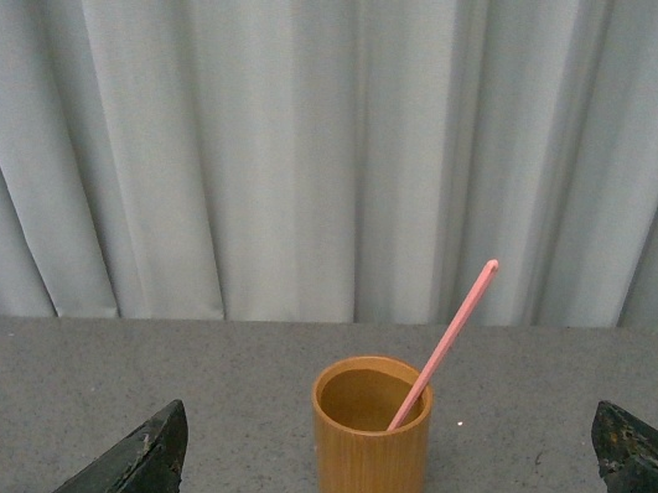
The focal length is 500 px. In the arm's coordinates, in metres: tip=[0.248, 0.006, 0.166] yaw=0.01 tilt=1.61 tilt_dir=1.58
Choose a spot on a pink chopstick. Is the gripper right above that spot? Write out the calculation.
Pink chopstick: pixel (490, 271)
Where the gripper would land: below the picture
Error right in the picture ~ 0.078 m
Error up in the picture ~ 0.184 m
Picture right, in the arm's axes = (cos(yaw), sin(yaw)) = (cos(0.01), sin(0.01)) = (1.000, 0.010)
Picture up, in the arm's axes = (-sin(yaw), cos(yaw)) = (-0.010, 1.000)
Move = error right * picture right + error up * picture up = 0.078 * (1.000, 0.010) + 0.184 * (-0.010, 1.000) = (0.076, 0.185) m
New position = tip + move = (0.248, 0.006) + (0.076, 0.185) = (0.324, 0.191) m
Distance to move = sqrt(0.076**2 + 0.185**2) = 0.200 m
Lined up (within 0.02 m)? 0.200 >= 0.02, so no
